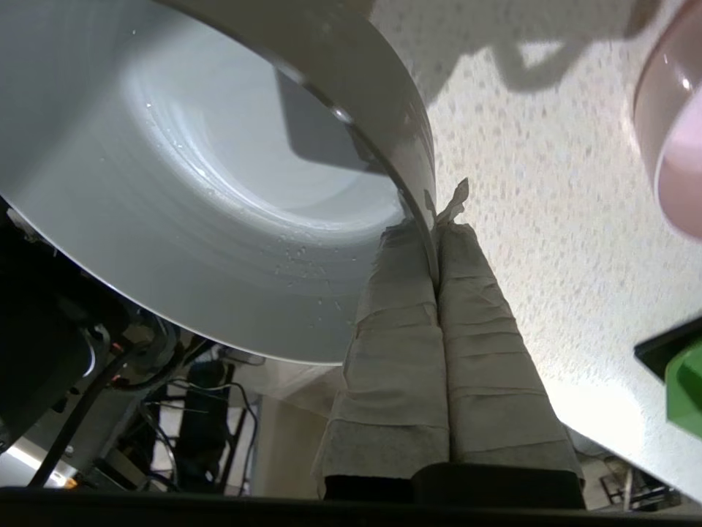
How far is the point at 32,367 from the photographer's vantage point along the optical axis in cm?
27.4

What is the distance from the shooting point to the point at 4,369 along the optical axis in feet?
0.863

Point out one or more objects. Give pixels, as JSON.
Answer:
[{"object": "pale grey-blue bowl", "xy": [153, 184]}, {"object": "speckled white tabletop", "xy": [556, 220]}]

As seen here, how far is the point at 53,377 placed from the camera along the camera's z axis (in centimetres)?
28.5

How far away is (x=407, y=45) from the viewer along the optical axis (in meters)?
0.190

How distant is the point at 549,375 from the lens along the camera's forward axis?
0.371m

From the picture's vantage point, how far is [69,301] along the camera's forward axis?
293 millimetres

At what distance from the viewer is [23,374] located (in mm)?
270

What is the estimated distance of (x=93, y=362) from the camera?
30.8cm
